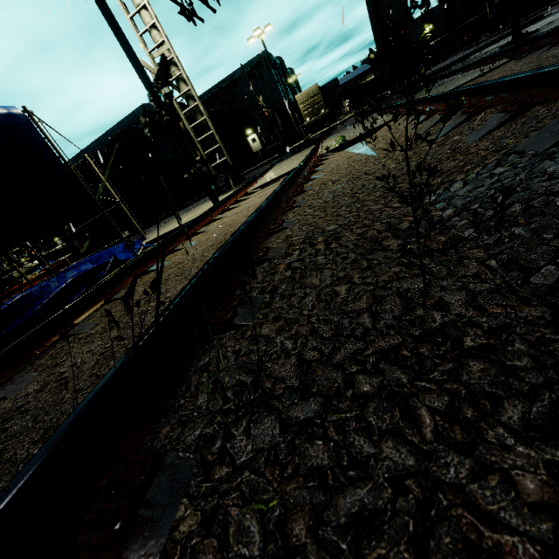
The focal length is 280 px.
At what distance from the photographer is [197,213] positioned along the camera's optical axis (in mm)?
9078

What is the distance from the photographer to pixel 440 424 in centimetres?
60

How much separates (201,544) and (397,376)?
56 centimetres

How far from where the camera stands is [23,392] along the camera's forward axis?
6.09 ft

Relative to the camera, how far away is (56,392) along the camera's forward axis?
62.9 inches

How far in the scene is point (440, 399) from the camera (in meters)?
0.65

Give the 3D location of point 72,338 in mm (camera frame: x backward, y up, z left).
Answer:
(-2473, -522, 1835)

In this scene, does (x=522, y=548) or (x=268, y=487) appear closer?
(x=522, y=548)

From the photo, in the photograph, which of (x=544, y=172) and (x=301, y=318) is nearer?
(x=301, y=318)

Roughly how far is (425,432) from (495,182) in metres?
1.45

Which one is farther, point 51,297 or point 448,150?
point 51,297

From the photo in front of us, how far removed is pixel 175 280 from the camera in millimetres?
2578

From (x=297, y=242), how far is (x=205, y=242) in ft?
7.12

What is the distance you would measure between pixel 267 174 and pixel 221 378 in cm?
950

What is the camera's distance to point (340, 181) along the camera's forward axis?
10.5ft

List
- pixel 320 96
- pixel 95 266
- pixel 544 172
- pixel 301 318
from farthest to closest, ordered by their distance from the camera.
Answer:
pixel 320 96 > pixel 95 266 > pixel 544 172 > pixel 301 318

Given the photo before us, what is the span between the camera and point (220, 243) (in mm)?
3133

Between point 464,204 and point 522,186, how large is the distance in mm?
236

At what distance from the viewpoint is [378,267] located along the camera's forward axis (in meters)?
1.24

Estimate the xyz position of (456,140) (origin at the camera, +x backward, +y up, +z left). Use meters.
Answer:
(-2.36, 1.18, -1.49)

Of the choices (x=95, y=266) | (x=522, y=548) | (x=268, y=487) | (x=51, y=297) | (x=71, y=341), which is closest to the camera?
(x=522, y=548)

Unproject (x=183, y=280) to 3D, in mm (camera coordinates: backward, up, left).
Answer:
(-2424, -11, 829)

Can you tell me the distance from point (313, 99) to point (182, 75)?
937 inches
